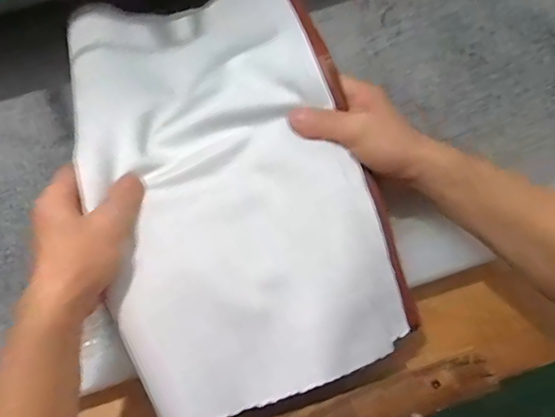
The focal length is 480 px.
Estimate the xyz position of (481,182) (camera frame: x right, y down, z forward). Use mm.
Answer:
(159, -20, 385)

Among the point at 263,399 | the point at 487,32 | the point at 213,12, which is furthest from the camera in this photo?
the point at 487,32

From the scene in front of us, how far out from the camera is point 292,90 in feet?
1.353

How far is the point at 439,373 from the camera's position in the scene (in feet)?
1.437

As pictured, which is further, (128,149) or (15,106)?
(15,106)

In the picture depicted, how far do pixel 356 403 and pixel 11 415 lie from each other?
0.277m

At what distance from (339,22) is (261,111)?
0.767ft

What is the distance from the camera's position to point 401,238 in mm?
480

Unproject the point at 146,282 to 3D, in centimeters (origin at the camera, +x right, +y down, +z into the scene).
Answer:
(-10.4, 5.8, 37.3)

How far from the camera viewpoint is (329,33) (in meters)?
0.583

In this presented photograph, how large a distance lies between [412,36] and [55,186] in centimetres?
43.0

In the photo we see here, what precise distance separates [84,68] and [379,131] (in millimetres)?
273

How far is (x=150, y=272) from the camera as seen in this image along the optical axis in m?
0.375

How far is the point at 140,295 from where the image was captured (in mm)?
370

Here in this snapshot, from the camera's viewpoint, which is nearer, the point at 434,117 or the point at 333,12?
the point at 434,117

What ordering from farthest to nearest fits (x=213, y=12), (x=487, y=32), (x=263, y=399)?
(x=487, y=32)
(x=213, y=12)
(x=263, y=399)

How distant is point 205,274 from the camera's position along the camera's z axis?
38.9 centimetres

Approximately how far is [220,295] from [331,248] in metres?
0.100

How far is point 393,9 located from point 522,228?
34.4cm

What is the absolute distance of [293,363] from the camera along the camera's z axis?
1.266ft

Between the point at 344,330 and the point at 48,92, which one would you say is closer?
the point at 344,330

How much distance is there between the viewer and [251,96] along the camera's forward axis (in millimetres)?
420

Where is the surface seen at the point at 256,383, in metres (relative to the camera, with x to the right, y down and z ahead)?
(-0.017, 0.139, 0.378)
